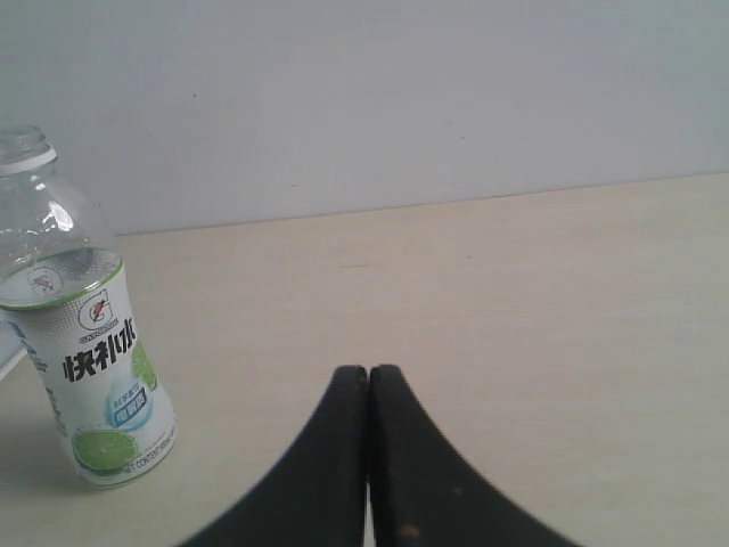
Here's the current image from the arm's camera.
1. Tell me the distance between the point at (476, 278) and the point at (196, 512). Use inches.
12.8 inches
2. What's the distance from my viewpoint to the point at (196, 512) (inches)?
13.7 inches
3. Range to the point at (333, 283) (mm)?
572 millimeters
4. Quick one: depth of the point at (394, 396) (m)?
0.100 meters
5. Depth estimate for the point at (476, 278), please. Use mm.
554 millimeters
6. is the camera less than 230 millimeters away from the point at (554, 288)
nope
